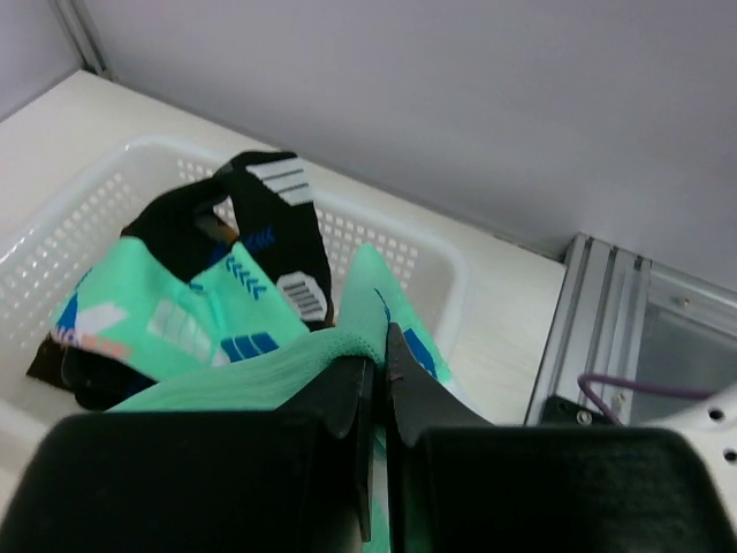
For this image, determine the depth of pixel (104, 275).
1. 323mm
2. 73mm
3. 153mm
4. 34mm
1
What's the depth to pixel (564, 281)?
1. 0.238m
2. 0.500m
2
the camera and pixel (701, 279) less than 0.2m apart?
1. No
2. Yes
1
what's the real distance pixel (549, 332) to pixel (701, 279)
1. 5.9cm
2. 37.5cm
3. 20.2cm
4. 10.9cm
3
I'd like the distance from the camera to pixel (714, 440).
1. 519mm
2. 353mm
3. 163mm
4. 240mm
4
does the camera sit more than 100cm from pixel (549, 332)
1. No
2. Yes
1
